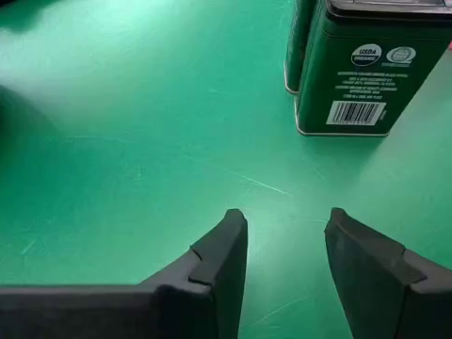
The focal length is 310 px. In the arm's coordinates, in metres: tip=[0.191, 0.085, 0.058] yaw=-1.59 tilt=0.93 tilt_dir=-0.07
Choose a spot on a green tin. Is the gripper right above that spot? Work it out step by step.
Green tin: at (367, 66)
Where the gripper would land: (271, 267)
Offset right in the picture: about 0.041 m
Offset up in the picture: about 0.075 m
Picture right, in the arm's axes = (cos(yaw), sin(yaw)) = (cos(-1.59), sin(-1.59)) = (-0.019, -1.000)
Picture up, in the arm's axes = (-sin(yaw), cos(yaw)) = (1.000, -0.019)
Move = offset right * picture right + offset up * picture up = 0.041 * (-0.019, -1.000) + 0.075 * (1.000, -0.019) = (0.074, -0.042) m
New position = tip + move = (0.191, 0.085) + (0.074, -0.042) = (0.265, 0.043) m
Distance to move = sqrt(0.074^2 + (-0.042)^2) = 0.085 m
Lined up (within 0.02 m)? 0.085 >= 0.02, so no
